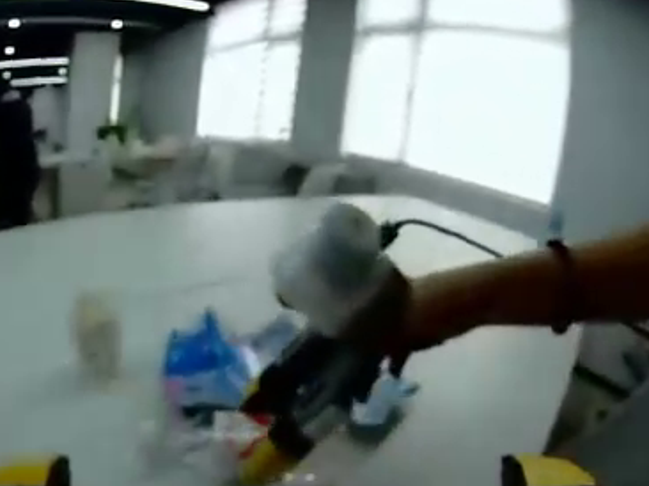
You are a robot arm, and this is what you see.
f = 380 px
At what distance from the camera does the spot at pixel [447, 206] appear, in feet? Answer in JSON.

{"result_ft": 8.4}

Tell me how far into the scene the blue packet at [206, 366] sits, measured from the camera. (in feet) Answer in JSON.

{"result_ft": 1.1}

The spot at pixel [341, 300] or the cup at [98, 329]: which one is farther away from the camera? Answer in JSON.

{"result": "cup at [98, 329]"}

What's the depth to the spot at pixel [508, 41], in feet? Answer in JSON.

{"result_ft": 6.8}

